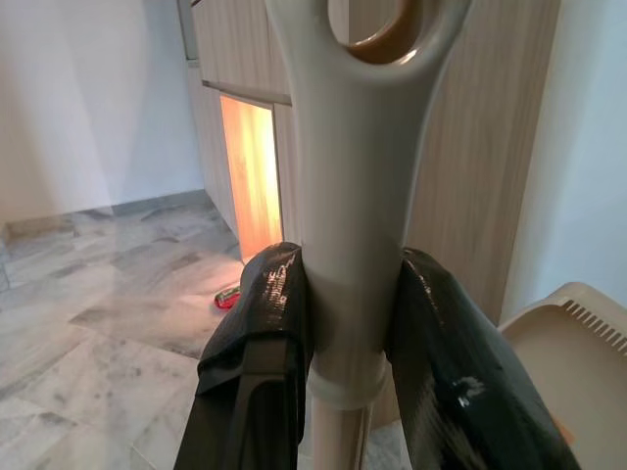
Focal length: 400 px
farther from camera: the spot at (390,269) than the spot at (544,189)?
Nope

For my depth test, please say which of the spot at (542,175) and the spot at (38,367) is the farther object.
The spot at (38,367)

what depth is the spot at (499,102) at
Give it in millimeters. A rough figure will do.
790 millimeters

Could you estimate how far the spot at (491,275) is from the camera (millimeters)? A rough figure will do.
955 millimeters

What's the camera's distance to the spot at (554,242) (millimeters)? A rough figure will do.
862 millimeters

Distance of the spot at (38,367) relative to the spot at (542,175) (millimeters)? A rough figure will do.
1518 millimeters

